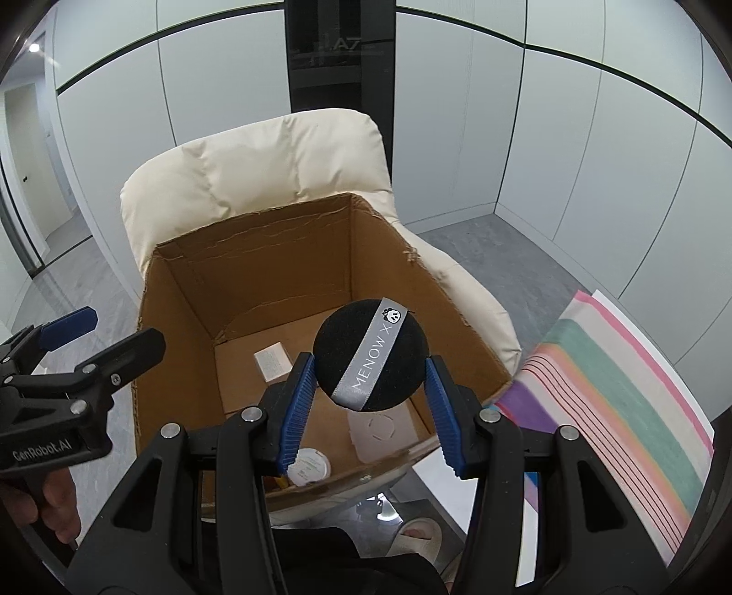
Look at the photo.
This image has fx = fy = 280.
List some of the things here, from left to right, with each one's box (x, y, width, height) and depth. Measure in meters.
- cream cushioned chair: [121, 109, 400, 416]; 0.393 m
- brown cardboard box: [134, 194, 376, 316]; 0.378 m
- small white box: [254, 342, 38, 41]; 0.356 m
- white round container: [287, 448, 44, 39]; 0.295 m

